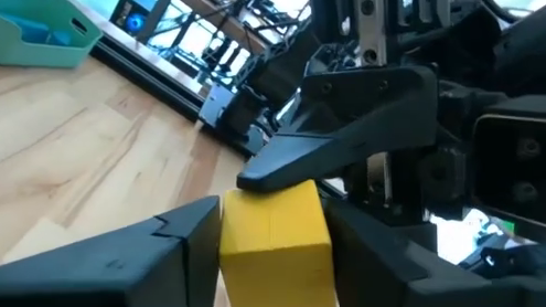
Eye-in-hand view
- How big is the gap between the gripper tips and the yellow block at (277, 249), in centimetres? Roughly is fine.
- 2 centimetres
